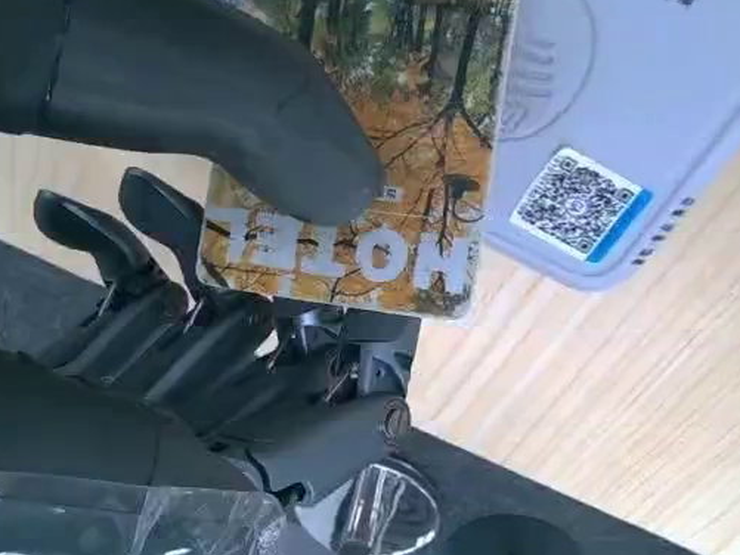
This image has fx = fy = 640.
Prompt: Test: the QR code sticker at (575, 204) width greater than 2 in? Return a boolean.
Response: False

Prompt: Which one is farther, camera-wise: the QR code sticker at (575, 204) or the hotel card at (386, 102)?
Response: The QR code sticker is deeper.

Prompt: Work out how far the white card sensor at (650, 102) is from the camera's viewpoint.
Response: About 14 cm.

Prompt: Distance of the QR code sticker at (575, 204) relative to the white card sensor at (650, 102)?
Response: 3 cm

